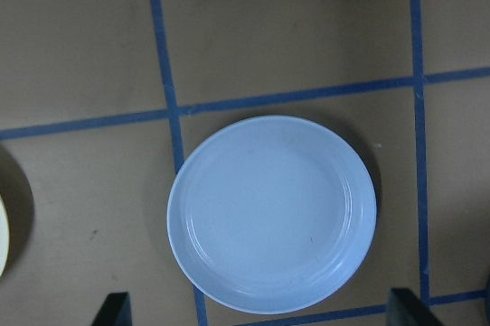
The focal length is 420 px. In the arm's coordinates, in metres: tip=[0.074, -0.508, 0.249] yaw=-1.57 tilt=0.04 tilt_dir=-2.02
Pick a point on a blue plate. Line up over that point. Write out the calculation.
Blue plate: at (272, 207)
Going straight down, the gripper lands at: (229, 175)
Gap right in the picture ≈ 0.042 m
Gap up in the picture ≈ -0.034 m
Picture right, in the arm's axes = (cos(yaw), sin(yaw)) = (cos(-1.57), sin(-1.57)) = (0.001, -1.000)
Picture up, in the arm's axes = (-sin(yaw), cos(yaw)) = (1.000, 0.001)
Move = gap right * picture right + gap up * picture up = 0.042 * (0.001, -1.000) + (-0.034) * (1.000, 0.001) = (-0.034, -0.042) m
Target = tip + move = (0.074, -0.508) + (-0.034, -0.042) = (0.040, -0.550) m
Length of the move = sqrt((-0.034)^2 + (-0.042)^2) = 0.054 m
Lined up to begin with (within 0.02 m)? 0.054 >= 0.02, so no
